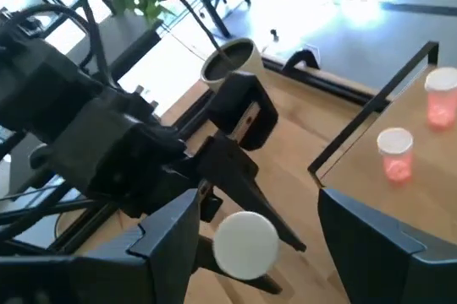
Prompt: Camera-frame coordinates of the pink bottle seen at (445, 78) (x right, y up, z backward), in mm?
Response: [183, 65, -238]

